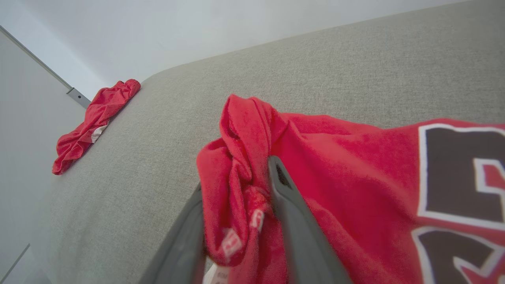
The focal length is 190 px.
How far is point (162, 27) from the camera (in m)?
0.588
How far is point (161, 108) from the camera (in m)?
0.328
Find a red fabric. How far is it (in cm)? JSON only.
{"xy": [77, 144], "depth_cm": 37.5}
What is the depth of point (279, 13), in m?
0.448
